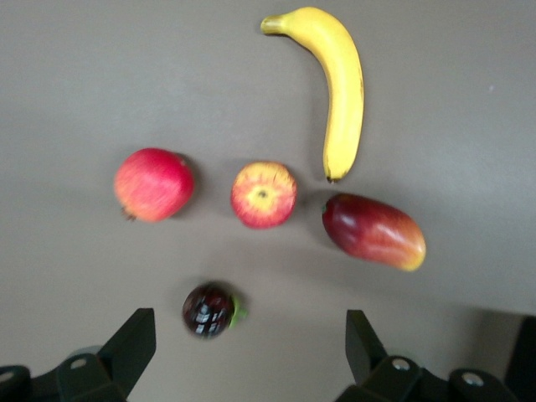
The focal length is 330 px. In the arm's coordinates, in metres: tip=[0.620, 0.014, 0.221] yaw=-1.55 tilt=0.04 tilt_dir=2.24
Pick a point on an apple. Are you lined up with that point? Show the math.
Apple: at (263, 193)
Spot straight below the gripper: (267, 235)
Gap right in the picture: about 0.000 m
Gap up in the picture: about 0.056 m
Picture right, in the arm's axes = (cos(yaw), sin(yaw)) = (cos(-1.55), sin(-1.55)) = (0.021, -1.000)
Picture up, in the arm's axes = (-sin(yaw), cos(yaw)) = (1.000, 0.021)
Move = gap right * picture right + gap up * picture up = 0.000 * (0.021, -1.000) + 0.056 * (1.000, 0.021) = (0.056, 0.001) m
New position = tip + move = (0.620, 0.014) + (0.056, 0.001) = (0.676, 0.015) m
Distance to move = sqrt(0.056^2 + 0.001^2) = 0.056 m
Lined up (within 0.02 m)? 0.056 >= 0.02, so no
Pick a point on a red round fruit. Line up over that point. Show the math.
Red round fruit: at (153, 184)
Spot straight below the gripper: (267, 235)
Gap right in the picture: about -0.110 m
Gap up in the picture: about 0.066 m
Picture right, in the arm's axes = (cos(yaw), sin(yaw)) = (cos(-1.55), sin(-1.55)) = (0.021, -1.000)
Picture up, in the arm's axes = (-sin(yaw), cos(yaw)) = (1.000, 0.021)
Move = gap right * picture right + gap up * picture up = -0.110 * (0.021, -1.000) + 0.066 * (1.000, 0.021) = (0.064, 0.111) m
New position = tip + move = (0.620, 0.014) + (0.064, 0.111) = (0.684, 0.125) m
Distance to move = sqrt(0.064^2 + 0.111^2) = 0.128 m
Lined up before moving (within 0.02 m)? 0.128 >= 0.02, so no
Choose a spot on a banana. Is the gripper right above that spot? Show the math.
Banana: at (310, 25)
Spot straight below the gripper: (267, 235)
Gap right in the picture: about 0.050 m
Gap up in the picture: about 0.224 m
Picture right, in the arm's axes = (cos(yaw), sin(yaw)) = (cos(-1.55), sin(-1.55)) = (0.021, -1.000)
Picture up, in the arm's axes = (-sin(yaw), cos(yaw)) = (1.000, 0.021)
Move = gap right * picture right + gap up * picture up = 0.050 * (0.021, -1.000) + 0.224 * (1.000, 0.021) = (0.225, -0.045) m
New position = tip + move = (0.620, 0.014) + (0.225, -0.045) = (0.845, -0.031) m
Distance to move = sqrt(0.225^2 + (-0.045)^2) = 0.229 m
Lined up (within 0.02 m)? 0.229 >= 0.02, so no
